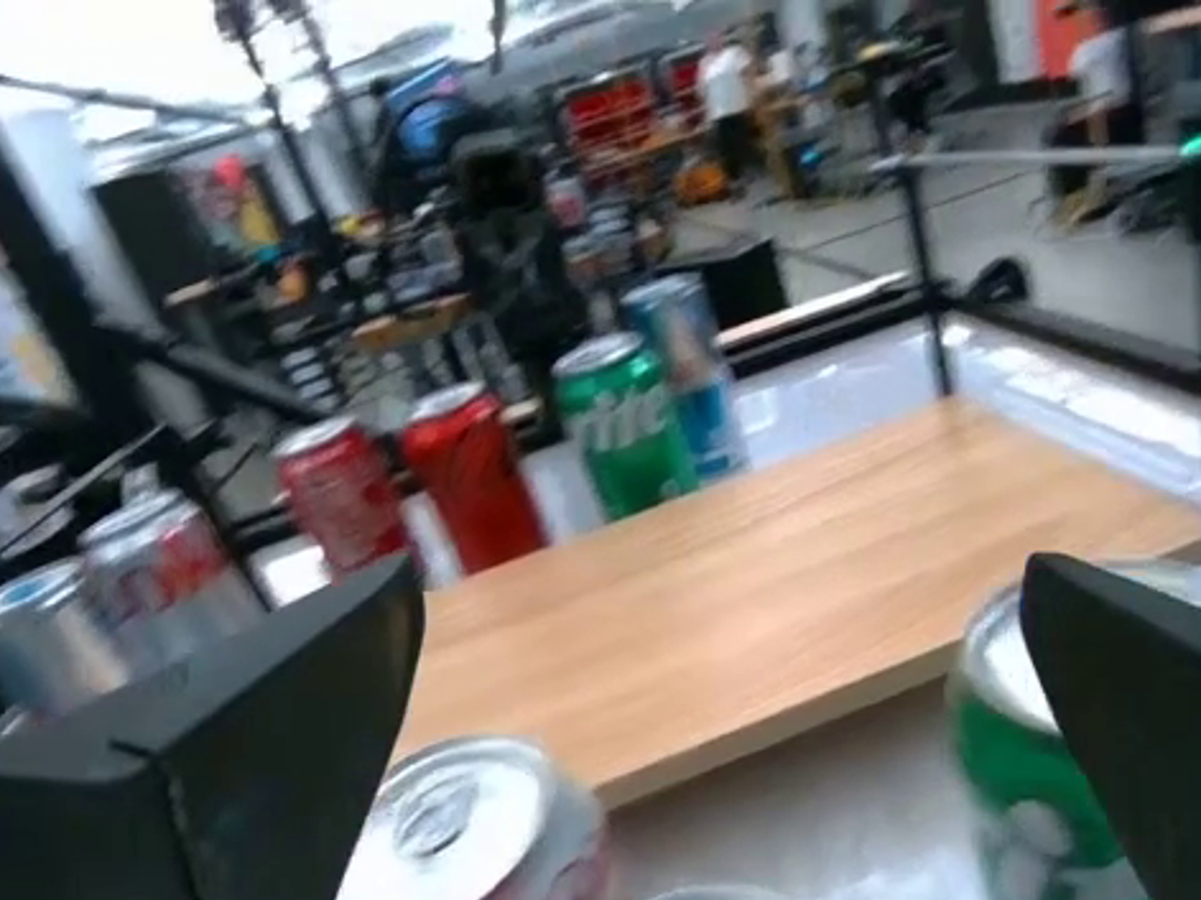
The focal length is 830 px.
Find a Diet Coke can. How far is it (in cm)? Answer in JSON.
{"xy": [485, 829], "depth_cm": 16.3}
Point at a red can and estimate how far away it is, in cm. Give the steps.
Location: (462, 460)
Edges: (425, 492), (520, 460)
Span in the image = √((520 − 425)² + (492 − 460)²) = 100 px
Actual span ≈ 6.0 cm
Depth = focal length × actual span / span in the image = 830 × 6.0 / 100 = 49.8 cm
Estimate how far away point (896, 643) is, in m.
0.278
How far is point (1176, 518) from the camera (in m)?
0.296
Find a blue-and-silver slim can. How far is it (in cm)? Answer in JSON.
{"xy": [666, 309], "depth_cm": 57.0}
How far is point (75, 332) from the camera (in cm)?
64.8
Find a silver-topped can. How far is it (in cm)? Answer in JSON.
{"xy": [42, 648], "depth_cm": 36.8}
